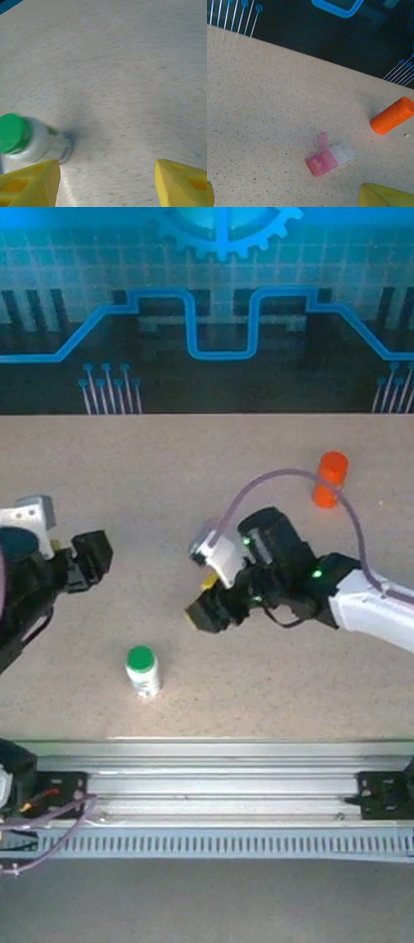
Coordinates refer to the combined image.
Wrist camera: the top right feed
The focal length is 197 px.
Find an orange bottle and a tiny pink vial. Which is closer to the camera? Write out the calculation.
Orange bottle: at (394, 115), depth ≈ 48.9 cm
Tiny pink vial: at (328, 159), depth ≈ 40.2 cm
Depths: 40.2 < 48.9
Closer to the camera: tiny pink vial
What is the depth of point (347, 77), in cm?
63.7
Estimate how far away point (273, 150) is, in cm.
38.9
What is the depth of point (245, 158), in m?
0.36
